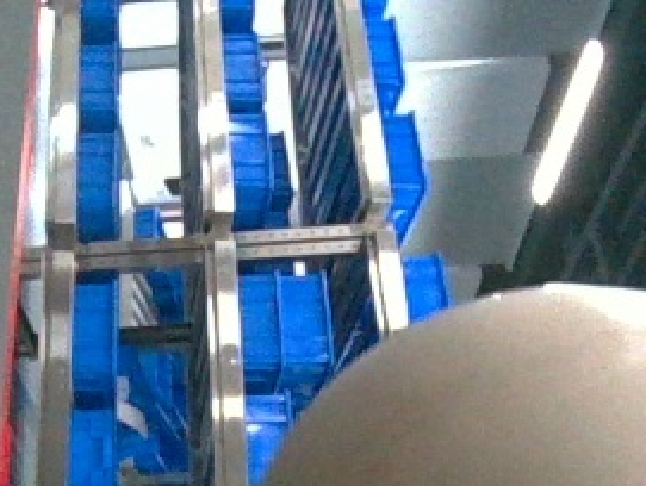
> Estimate the distance between the camera and point (x=461, y=480). In inches, please.
2.7 in
> Along the viewing direction, how far away is point (x=477, y=403)? In inches, please.
2.9 in
> dist point (x=420, y=384) to point (x=528, y=344)? In inches, please.
0.4 in
